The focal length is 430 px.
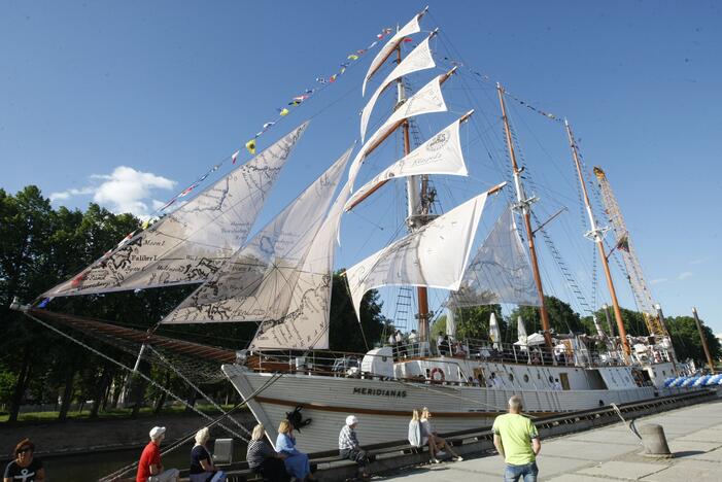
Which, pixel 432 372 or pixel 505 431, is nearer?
pixel 505 431

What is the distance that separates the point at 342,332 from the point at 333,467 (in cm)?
3069

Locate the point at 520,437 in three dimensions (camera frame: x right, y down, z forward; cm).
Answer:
(192, 236, 513)

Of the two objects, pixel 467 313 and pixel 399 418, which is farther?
pixel 467 313

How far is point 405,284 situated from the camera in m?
21.2

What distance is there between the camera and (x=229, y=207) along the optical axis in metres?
13.6

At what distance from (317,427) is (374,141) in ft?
71.5

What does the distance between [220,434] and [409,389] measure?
2440 cm

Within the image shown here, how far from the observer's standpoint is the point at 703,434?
10547 millimetres

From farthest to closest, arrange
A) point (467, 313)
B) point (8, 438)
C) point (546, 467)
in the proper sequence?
point (467, 313) > point (8, 438) > point (546, 467)

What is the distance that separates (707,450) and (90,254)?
1160 inches

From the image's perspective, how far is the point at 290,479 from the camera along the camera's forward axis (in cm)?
751

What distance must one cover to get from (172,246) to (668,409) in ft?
72.0

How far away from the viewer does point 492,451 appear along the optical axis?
11.2 m

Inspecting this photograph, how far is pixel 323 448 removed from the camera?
42.0 ft

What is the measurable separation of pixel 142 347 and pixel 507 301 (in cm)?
1991

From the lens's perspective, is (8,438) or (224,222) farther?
(8,438)

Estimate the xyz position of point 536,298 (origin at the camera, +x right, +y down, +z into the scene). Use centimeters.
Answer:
(1082, 353, 2641)

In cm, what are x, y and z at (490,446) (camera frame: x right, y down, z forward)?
(353, 558, 1161)

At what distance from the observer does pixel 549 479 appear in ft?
23.0

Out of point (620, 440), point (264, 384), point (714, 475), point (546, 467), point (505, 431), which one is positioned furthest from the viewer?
point (264, 384)

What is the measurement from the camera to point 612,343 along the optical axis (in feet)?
93.9

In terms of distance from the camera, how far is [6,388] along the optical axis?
3875cm
